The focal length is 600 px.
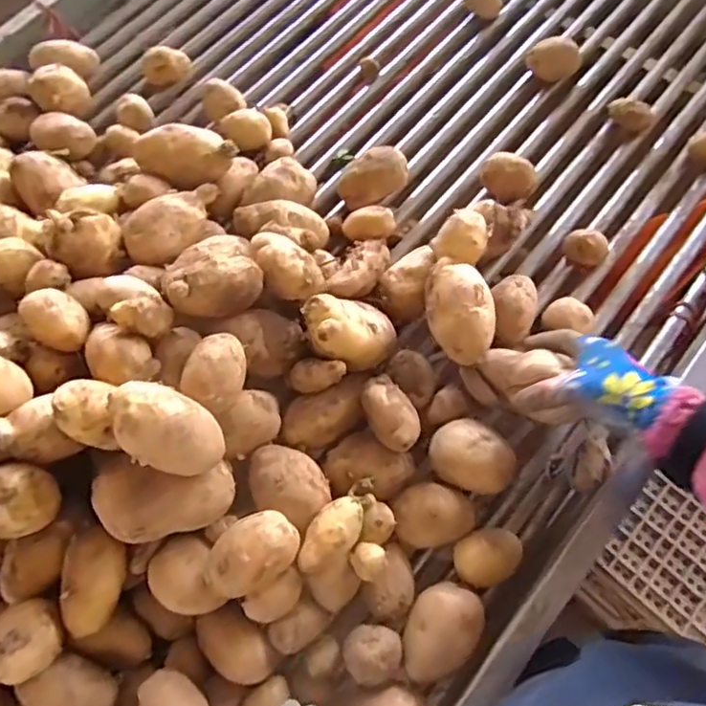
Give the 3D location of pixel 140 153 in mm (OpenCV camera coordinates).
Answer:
(-245, -231, 693)

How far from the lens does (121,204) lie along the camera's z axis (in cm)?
69.3

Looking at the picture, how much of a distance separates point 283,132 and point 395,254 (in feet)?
0.778

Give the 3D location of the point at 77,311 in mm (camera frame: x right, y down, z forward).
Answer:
(-256, -40, 572)

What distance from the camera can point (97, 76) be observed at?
86.0 centimetres

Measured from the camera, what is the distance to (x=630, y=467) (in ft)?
1.823

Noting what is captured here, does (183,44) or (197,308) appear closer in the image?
(197,308)

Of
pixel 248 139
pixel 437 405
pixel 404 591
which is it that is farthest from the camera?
pixel 248 139

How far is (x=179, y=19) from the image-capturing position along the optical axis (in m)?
0.926

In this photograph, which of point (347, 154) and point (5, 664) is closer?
point (5, 664)

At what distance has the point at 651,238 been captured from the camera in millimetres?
693

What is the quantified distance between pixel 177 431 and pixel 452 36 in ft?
2.299

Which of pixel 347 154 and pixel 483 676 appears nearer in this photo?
pixel 483 676

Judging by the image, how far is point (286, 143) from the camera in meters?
0.771

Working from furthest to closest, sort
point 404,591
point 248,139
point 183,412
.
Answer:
point 248,139
point 404,591
point 183,412

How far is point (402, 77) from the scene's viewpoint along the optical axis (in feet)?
2.747

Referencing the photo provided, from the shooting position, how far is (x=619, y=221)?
704mm

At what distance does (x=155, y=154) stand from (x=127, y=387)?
12.67 inches

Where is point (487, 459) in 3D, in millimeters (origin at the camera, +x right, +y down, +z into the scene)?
(124, 97, 552)

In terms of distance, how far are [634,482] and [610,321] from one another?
18.5cm

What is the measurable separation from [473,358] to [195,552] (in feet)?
0.996

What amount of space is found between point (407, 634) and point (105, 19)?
37.44 inches

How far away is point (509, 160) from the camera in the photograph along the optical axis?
69.5 cm
